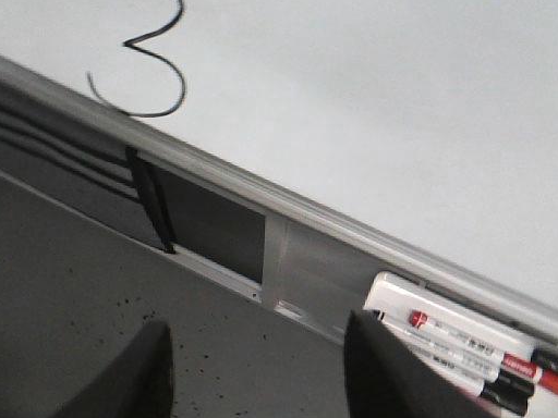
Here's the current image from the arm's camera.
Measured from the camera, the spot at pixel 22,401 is 107.3 cm away.
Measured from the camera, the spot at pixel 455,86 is 28.3 cm away.
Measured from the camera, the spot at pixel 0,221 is 121.8 cm away.
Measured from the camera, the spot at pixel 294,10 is 29.3 cm away.
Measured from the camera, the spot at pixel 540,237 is 30.8 cm away.
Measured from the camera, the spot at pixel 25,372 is 109.6 cm away.
